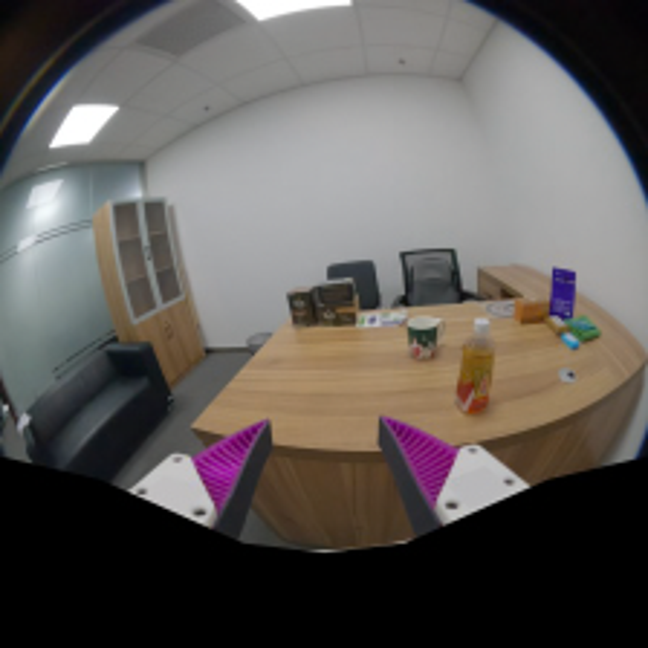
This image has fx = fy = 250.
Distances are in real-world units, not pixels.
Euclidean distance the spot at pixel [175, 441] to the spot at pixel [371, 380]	1.6 meters
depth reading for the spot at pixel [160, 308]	2.0 meters
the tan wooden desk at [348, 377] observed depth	0.6 meters
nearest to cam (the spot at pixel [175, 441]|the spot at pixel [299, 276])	the spot at pixel [175, 441]
